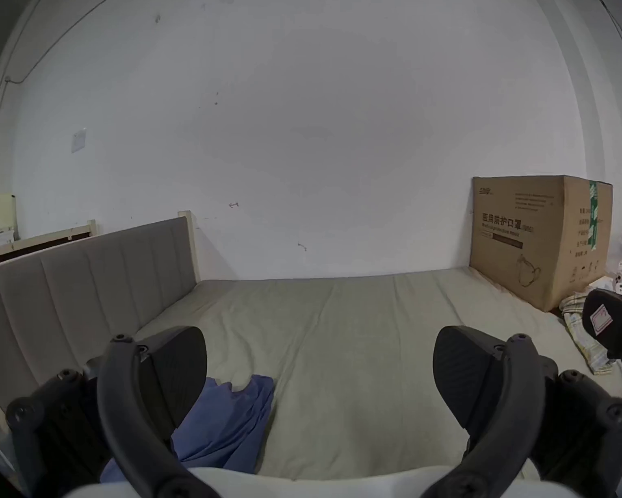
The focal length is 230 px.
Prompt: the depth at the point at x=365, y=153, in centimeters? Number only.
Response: 100.6

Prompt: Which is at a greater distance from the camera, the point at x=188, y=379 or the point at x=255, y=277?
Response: point at x=255, y=277

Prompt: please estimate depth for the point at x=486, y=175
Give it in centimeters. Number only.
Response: 98.9

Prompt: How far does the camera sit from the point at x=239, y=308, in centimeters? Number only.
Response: 86.3

